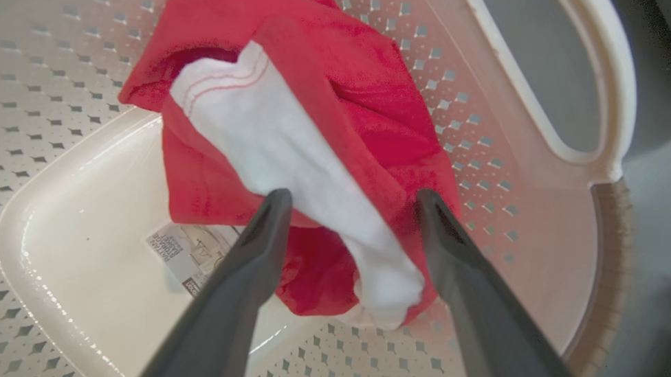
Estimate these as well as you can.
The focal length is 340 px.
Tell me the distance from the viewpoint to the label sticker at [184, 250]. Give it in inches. Approximately 9.5 inches
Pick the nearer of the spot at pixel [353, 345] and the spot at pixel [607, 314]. The spot at pixel [607, 314]
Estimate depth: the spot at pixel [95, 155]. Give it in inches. Approximately 8.8 inches
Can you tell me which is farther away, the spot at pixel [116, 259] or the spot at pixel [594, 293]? The spot at pixel [116, 259]
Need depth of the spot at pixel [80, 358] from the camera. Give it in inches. Approximately 8.9 inches
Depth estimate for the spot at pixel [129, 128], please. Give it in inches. Approximately 8.8 inches
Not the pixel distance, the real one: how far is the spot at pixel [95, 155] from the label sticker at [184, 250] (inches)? Approximately 3.2 inches
